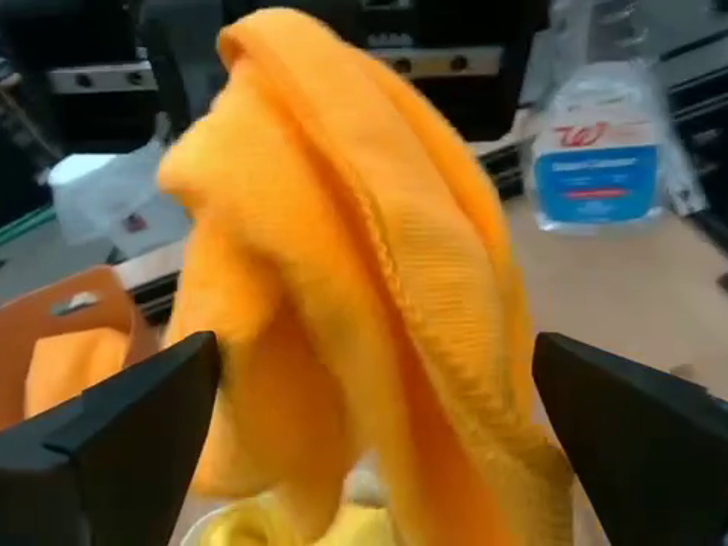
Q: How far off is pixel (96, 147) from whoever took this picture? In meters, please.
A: 0.196
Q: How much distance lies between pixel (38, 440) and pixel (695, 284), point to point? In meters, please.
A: 0.445
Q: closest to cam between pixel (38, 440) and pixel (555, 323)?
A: pixel (38, 440)
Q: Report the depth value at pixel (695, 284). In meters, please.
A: 0.392
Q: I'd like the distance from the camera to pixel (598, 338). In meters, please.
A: 0.384
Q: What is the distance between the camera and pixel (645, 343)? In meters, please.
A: 0.369
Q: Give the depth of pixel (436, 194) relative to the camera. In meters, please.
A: 0.102
